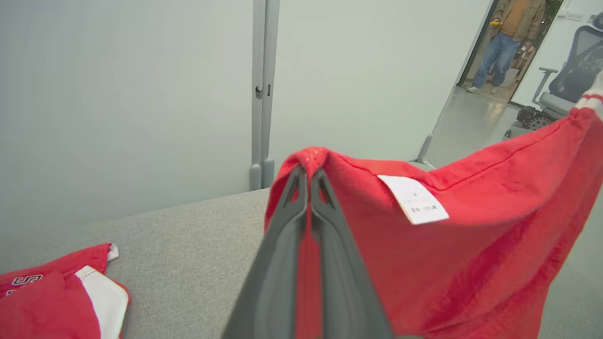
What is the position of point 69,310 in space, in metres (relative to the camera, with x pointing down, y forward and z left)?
(0.154, 0.221, 0.241)

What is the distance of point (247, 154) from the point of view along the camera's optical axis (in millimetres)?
731

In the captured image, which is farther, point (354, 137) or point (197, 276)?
point (354, 137)

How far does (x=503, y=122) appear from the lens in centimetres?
246.8

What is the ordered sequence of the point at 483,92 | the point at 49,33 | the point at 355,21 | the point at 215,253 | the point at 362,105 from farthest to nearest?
the point at 483,92 > the point at 362,105 > the point at 355,21 > the point at 49,33 > the point at 215,253

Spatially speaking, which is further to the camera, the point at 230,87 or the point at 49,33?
the point at 230,87

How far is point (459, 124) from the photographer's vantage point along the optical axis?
2.319m

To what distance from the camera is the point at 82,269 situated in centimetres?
26.4

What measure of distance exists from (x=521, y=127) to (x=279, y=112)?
101.90 inches

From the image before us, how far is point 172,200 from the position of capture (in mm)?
685

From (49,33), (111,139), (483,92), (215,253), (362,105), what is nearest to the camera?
(215,253)

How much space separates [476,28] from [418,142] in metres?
0.556

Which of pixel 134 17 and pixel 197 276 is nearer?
pixel 197 276

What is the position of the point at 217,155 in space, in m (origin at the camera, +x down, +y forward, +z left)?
(-0.022, 0.683, 0.247)

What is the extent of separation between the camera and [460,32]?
90.4 cm

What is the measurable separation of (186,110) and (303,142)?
15.52 inches

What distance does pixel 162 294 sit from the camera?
27.1cm

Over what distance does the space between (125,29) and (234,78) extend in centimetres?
23.9

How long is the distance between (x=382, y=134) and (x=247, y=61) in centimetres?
69.6

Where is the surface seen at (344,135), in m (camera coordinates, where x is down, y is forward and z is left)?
(-0.110, 0.916, -0.175)

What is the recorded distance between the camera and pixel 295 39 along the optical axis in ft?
2.029

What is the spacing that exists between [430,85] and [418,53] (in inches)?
8.05

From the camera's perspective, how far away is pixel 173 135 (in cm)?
59.1
